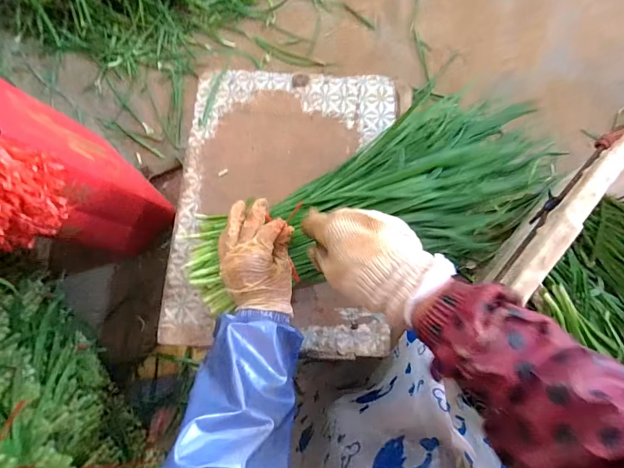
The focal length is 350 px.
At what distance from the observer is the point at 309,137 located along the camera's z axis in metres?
0.541

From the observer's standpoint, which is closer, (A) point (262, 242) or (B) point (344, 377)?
(A) point (262, 242)

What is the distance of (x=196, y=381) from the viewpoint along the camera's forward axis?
33.4cm

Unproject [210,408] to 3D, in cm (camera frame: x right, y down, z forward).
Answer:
(-8.3, 14.6, 30.3)

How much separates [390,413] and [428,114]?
0.367 meters

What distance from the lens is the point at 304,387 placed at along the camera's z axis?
710 millimetres

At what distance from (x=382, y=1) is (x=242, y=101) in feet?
1.765

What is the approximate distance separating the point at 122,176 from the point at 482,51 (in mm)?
805

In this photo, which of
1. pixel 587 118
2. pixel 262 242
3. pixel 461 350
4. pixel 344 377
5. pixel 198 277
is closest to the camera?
pixel 461 350

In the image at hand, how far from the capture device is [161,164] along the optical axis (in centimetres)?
81.8

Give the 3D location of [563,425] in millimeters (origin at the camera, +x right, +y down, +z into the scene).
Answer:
(149, 113, 198)

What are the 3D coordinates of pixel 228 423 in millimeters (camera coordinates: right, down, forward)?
(-67, 154, 293)

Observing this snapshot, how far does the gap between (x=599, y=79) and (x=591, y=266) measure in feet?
1.481

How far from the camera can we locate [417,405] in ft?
1.111

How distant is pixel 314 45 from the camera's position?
33.41 inches

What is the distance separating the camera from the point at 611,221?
59.9cm

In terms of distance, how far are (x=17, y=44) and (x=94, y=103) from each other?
0.235 metres

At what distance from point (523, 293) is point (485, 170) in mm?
162

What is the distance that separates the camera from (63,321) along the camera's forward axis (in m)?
0.663

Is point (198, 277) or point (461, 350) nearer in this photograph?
point (461, 350)

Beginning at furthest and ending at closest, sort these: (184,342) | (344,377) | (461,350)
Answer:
1. (344,377)
2. (184,342)
3. (461,350)

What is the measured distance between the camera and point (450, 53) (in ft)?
2.647

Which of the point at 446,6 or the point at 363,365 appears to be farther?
the point at 446,6
